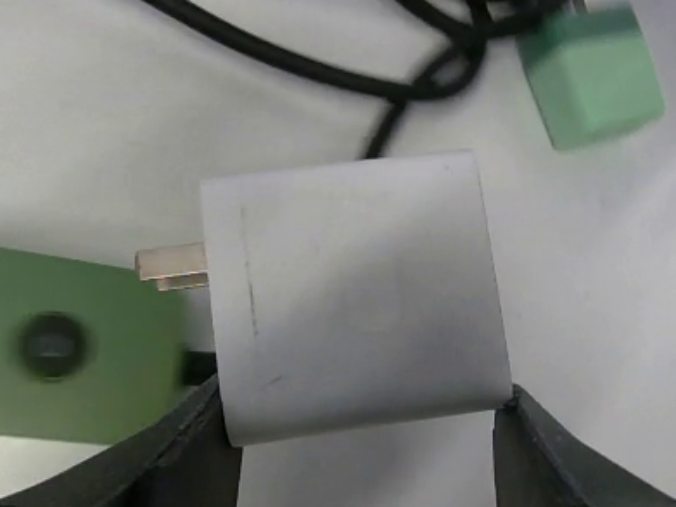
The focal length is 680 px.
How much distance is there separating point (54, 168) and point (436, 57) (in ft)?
0.418

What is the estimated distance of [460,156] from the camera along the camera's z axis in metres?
0.134

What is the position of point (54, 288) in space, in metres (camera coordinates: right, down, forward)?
(-0.070, 0.009, 0.176)

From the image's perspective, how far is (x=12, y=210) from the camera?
0.205 metres

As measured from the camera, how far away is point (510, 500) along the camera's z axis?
11.6 cm

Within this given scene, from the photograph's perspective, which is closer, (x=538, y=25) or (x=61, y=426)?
(x=61, y=426)

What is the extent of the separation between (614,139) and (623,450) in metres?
0.123

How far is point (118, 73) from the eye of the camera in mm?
223

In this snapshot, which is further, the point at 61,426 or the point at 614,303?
the point at 614,303

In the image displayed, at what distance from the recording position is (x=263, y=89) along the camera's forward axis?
0.768 feet

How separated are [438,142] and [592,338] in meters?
0.092

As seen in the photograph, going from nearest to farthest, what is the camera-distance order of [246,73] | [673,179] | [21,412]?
[21,412] → [246,73] → [673,179]

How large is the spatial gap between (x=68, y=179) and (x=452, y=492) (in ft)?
0.508

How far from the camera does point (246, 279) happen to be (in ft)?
0.418

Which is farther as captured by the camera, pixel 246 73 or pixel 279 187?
pixel 246 73

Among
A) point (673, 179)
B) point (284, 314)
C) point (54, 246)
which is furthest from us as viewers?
point (673, 179)

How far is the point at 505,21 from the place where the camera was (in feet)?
0.790

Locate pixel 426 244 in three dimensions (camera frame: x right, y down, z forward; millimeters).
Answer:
(17, -2, 129)

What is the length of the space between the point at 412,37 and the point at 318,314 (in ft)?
0.526

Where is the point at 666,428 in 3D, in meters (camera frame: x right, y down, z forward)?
(0.126, 0.067, 0.244)

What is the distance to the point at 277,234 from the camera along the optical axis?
0.129 m

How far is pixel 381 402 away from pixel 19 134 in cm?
14.7

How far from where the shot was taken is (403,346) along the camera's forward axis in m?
0.125
